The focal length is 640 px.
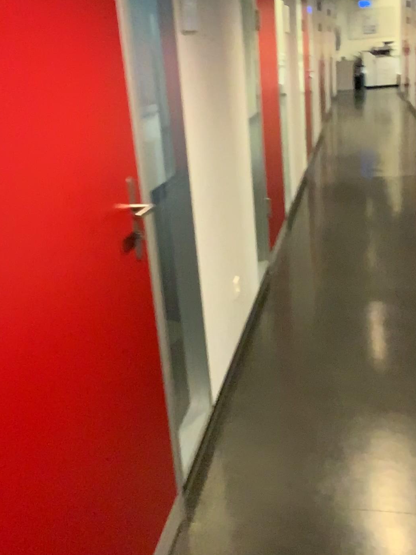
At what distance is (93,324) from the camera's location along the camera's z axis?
141 cm

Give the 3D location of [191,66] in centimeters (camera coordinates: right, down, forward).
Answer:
(-6, -76, 227)

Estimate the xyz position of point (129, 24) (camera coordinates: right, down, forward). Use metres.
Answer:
(-0.23, -0.75, 1.85)

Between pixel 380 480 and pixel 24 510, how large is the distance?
1423mm

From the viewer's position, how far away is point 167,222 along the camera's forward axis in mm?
2054

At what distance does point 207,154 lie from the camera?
2459 millimetres

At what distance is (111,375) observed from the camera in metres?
1.51

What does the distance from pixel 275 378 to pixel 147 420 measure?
4.07 feet

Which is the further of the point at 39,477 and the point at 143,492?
the point at 143,492

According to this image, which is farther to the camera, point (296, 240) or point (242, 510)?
point (296, 240)

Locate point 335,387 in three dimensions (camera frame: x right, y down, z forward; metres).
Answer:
(0.55, 0.47, 2.79)

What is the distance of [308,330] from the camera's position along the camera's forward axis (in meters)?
3.34

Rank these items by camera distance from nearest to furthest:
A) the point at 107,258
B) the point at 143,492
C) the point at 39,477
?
the point at 39,477, the point at 107,258, the point at 143,492

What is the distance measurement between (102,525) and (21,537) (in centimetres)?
36

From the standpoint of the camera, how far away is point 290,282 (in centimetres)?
398

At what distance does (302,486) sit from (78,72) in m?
1.55

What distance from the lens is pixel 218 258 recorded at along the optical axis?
8.67ft

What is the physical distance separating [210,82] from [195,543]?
167 cm

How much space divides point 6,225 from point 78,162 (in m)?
0.31

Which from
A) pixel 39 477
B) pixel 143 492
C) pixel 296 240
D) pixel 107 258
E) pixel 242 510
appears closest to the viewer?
pixel 39 477

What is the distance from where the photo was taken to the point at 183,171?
7.19ft

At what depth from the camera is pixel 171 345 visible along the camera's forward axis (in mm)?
2006

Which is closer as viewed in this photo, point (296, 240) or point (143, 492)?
point (143, 492)
